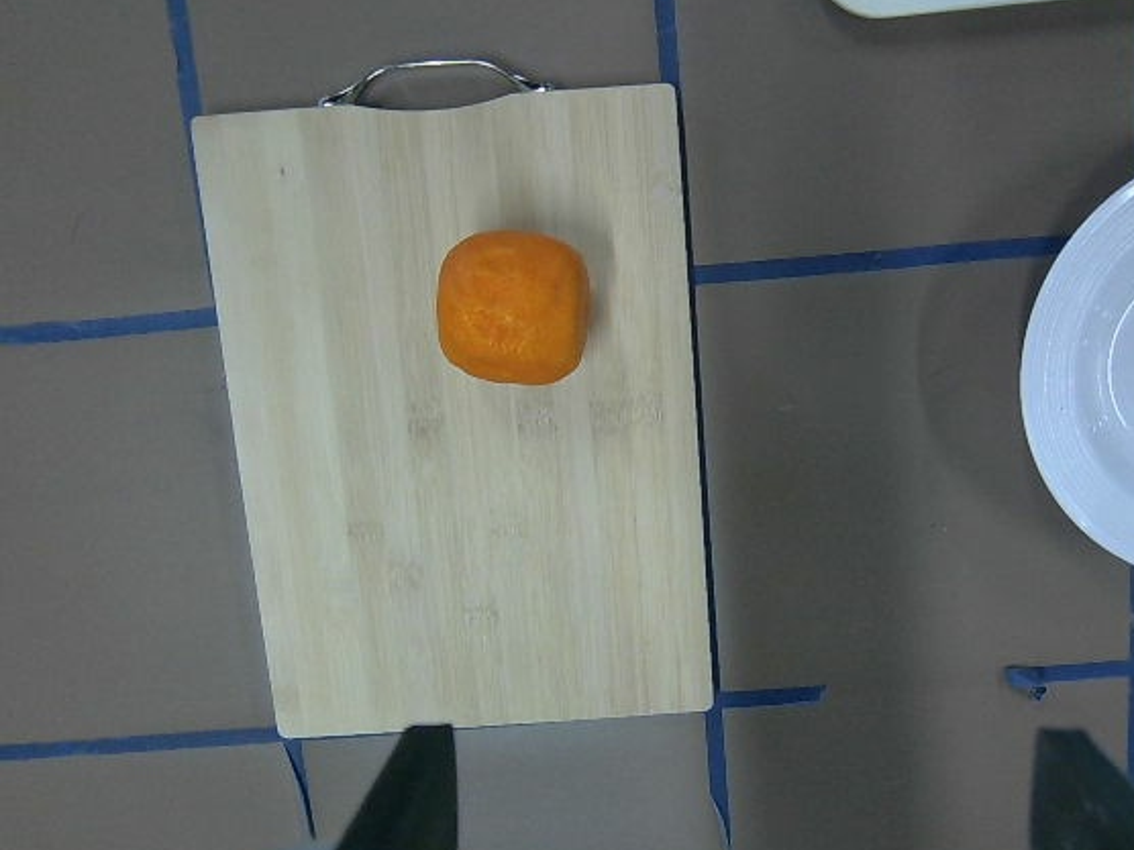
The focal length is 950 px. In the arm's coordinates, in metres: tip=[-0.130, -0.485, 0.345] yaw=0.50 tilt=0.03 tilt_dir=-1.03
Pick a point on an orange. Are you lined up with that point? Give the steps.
Orange: pixel (514, 286)
Spot straight below the gripper: (685, 445)
Offset right in the image ≈ -0.076 m
Offset up in the image ≈ 0.085 m
Image right, in the arm's axes = (cos(yaw), sin(yaw)) = (cos(0.50), sin(0.50)) = (0.878, 0.479)
Image up, in the arm's axes = (-sin(yaw), cos(yaw)) = (-0.479, 0.878)
Move = offset right · image right + offset up · image up = -0.076 · (0.878, 0.479) + 0.085 · (-0.479, 0.878) = (-0.107, 0.038) m
New position = tip + move = (-0.130, -0.485) + (-0.107, 0.038) = (-0.237, -0.447) m
Distance to move = √((-0.107)² + 0.038²) = 0.114 m
Lined up (within 0.02 m)? 0.114 ≥ 0.02, so no
